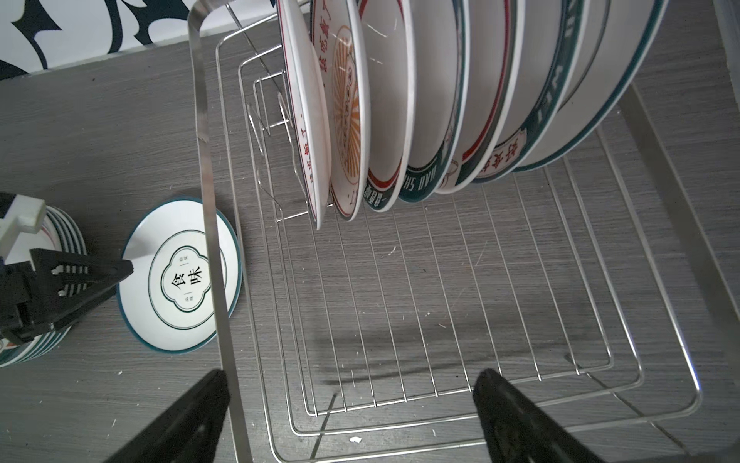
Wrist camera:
gripper needs to avoid the plate located at (165,301) — move left or right? Answer: Right.
Moving the gripper 40 cm ahead, are its fingertips carried past the plate located at (165,301)? Return a boolean. Answer: True
Is the dish rack located at (443,288) more than 9 cm from the gripper's fingertips in a straight line? Return a boolean. Answer: True
